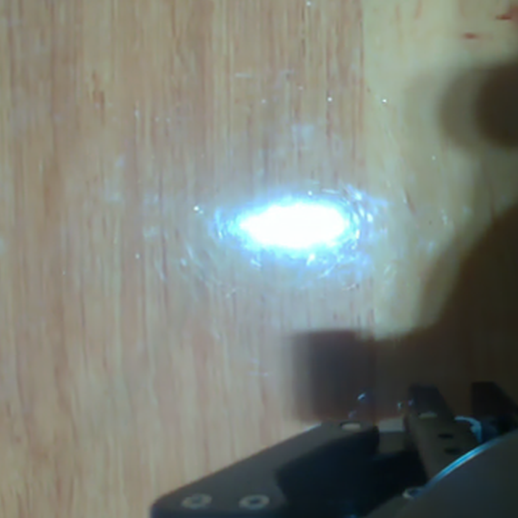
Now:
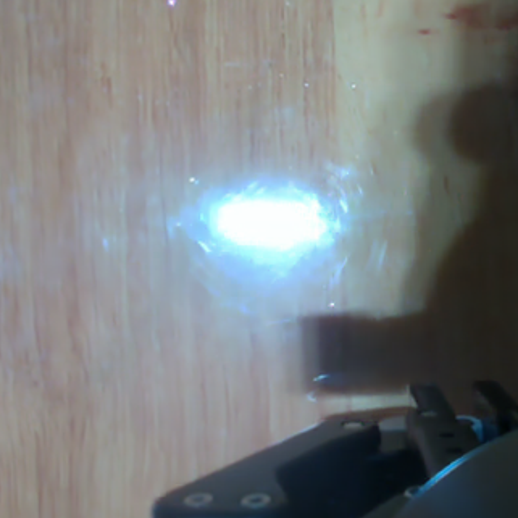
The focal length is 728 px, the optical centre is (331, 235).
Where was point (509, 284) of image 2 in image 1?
out of view
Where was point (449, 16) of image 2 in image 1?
[501, 17]
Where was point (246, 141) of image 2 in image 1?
[258, 164]
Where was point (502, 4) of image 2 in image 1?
out of view
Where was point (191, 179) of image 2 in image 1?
[195, 209]
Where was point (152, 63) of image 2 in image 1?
[151, 73]
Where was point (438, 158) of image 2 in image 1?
[484, 186]
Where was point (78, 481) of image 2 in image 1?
out of view
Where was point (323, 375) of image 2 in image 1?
hidden
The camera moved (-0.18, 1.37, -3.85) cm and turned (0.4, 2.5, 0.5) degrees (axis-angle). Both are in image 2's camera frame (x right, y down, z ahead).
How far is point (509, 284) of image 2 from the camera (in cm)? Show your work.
In image 1: out of view, so can't triangulate
Depth ≈ 26.4 cm
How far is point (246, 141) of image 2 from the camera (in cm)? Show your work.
In image 1: (258, 164)
Lens distortion: small
Corrected for the turn = (258, 164) rotated by (-0.4, -2.5, -0.5) degrees = (225, 170)
Parallax in y = 170 - 141 = 29 px
Pixels from centre = 170 - 235 = -65 px
Depth = (focal length * move down - pixels from centre * move ahead) / parallax = (728 * 1.37 - (-65) * (-3.85)) / 29 = (997.36 - 250.25) / 29 = 747.11 / 29 = 25.8 cm
